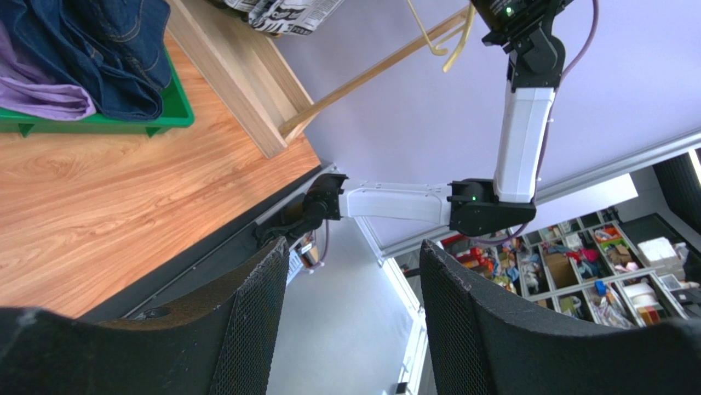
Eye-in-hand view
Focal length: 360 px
How much approach distance remains between the fingertips and the dark blue denim trousers at pixel 91,40? Reply in plain English.
Approx. 316 mm.
In this wrist-cam shot, is the dark blue denim trousers at pixel 91,40 on the left or the right side of the fingers? Reply in plain English.
Going by the photo, left.
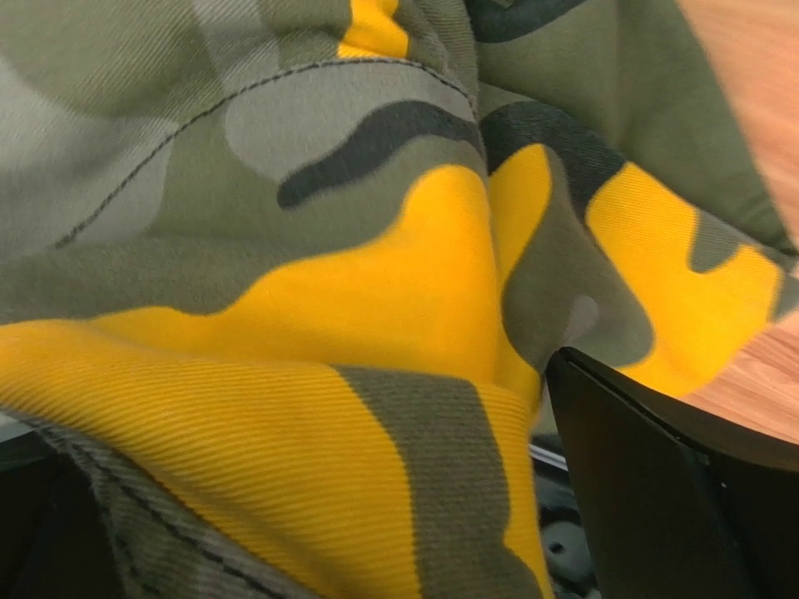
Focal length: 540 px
In this wrist-cam shot, is the fabric at pixel 260,221 on the left or the right side of the fingers? Reply in plain English.
Going by the photo, left.
